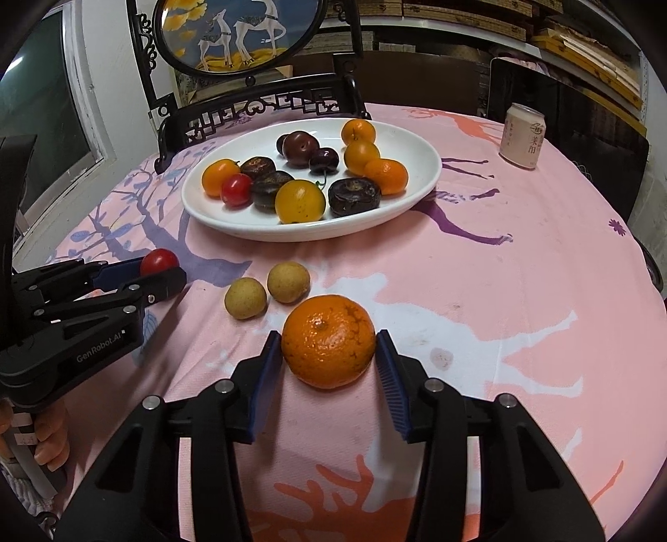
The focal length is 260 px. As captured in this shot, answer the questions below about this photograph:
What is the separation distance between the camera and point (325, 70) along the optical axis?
0.874m

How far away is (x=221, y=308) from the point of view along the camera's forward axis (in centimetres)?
15.7

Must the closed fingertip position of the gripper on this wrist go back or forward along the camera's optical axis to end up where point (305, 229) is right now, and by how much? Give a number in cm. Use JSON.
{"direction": "forward", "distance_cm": 2.0}

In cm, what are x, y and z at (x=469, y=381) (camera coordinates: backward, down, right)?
(-11.2, 5.8, 7.4)

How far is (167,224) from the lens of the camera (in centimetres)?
23.2

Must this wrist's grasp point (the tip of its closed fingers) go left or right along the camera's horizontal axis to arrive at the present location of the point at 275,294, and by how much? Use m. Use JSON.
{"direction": "left", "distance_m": 0.033}

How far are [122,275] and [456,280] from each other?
9.20 inches

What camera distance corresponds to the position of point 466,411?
69 millimetres

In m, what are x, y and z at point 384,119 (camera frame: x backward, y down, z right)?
(-0.403, -0.281, 0.100)

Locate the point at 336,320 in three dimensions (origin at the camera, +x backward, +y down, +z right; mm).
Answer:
(-111, 21, 3)

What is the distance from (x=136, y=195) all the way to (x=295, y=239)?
0.349 meters

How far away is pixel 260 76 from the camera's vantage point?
2.990ft

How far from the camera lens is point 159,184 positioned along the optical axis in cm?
31.9

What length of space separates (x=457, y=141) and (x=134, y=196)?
0.525 meters

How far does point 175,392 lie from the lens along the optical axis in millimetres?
118

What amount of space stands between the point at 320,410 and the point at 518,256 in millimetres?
181

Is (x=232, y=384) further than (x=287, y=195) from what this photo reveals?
No

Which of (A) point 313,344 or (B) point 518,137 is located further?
(B) point 518,137

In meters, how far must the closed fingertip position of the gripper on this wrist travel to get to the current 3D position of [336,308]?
0.025

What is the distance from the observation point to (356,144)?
223 millimetres

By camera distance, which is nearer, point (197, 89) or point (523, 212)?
point (523, 212)

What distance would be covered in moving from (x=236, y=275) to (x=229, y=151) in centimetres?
19.4

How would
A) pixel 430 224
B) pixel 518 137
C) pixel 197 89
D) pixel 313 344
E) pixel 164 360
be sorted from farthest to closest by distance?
pixel 197 89
pixel 518 137
pixel 430 224
pixel 164 360
pixel 313 344

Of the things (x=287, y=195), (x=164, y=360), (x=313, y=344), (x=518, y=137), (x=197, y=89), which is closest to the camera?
(x=313, y=344)

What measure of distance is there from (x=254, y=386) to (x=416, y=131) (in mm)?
411

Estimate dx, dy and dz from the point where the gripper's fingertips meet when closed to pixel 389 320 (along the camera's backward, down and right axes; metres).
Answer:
(-0.015, -0.009, 0.033)

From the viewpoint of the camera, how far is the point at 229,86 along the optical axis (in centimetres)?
98.2
